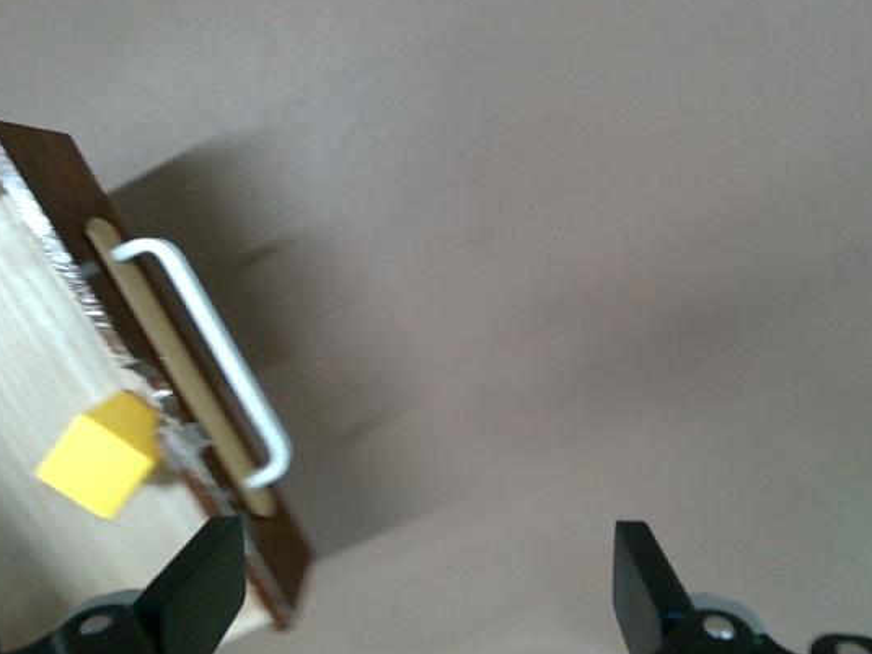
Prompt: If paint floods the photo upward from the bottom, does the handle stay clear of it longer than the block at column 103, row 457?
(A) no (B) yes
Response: (B) yes

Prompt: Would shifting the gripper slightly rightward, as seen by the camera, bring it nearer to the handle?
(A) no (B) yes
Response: (A) no

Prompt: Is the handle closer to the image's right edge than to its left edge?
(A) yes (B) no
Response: (B) no

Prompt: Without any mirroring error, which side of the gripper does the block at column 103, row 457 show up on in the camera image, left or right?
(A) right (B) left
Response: (B) left

